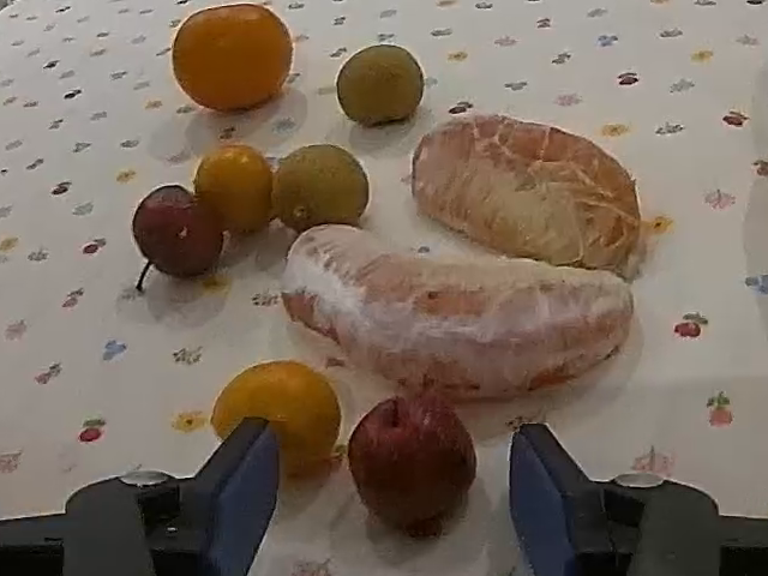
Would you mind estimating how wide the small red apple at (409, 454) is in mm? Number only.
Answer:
24
